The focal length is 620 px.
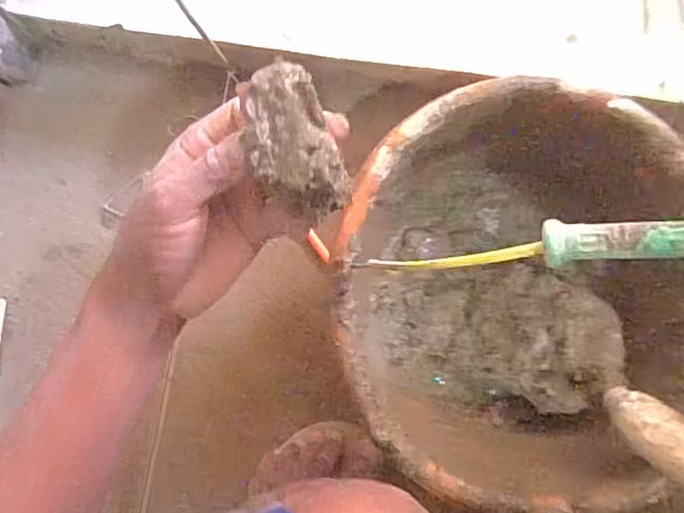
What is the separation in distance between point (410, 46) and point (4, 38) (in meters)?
0.388

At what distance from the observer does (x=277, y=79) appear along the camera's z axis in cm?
29.0

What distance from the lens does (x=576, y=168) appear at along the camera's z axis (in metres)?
0.465

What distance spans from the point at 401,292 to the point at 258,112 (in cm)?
27.2

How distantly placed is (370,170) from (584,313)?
19.7 cm

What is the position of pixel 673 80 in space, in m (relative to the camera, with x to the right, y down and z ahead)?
(0.284, -0.154, 0.542)

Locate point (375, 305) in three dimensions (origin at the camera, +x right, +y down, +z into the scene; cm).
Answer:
(2.5, 3.6, 50.1)

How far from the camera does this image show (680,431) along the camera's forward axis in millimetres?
383

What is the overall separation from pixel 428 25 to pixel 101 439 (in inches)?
16.71

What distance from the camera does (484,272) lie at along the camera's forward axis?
0.546 m

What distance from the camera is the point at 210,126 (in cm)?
33.6

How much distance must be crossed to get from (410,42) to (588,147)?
19.0 cm

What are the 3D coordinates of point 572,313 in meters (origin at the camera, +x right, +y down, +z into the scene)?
(0.174, 0.040, 0.492)

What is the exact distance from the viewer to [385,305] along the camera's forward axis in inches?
20.47

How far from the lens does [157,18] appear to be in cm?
54.2

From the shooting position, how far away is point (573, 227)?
25.9 cm

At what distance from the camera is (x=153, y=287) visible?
333 millimetres
